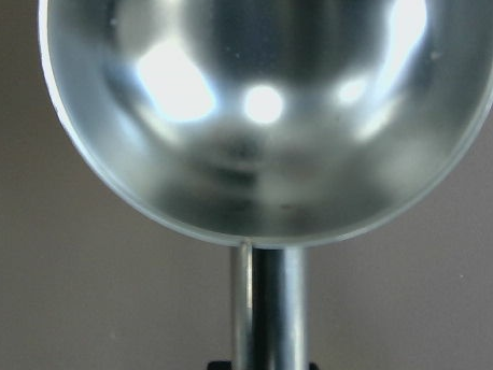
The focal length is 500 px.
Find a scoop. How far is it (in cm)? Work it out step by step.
Pixel: (275, 39)
Edges: (60, 120), (482, 120)
Size in the image = 482 - 60 = 422 px
Actual size ≈ 10.2 cm
Depth = focal length * actual size / size in the image = 500 * 10.2 / 422 = 12.1 cm
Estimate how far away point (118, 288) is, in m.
0.243
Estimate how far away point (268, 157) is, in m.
0.119
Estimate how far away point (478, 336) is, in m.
0.236
